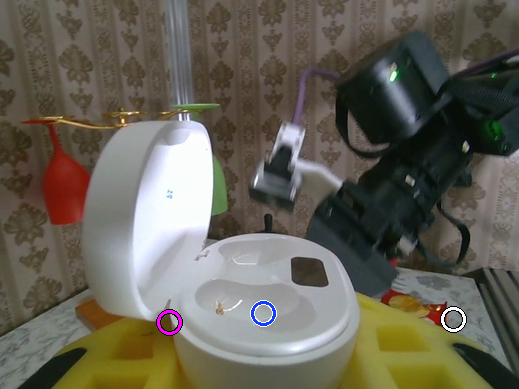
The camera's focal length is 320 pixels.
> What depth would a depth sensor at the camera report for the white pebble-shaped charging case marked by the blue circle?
Approx. 6.0 cm.
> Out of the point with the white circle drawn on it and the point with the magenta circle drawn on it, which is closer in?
The point with the magenta circle drawn on it.
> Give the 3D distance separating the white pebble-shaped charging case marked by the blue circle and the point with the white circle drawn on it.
Approx. 56.2 cm.
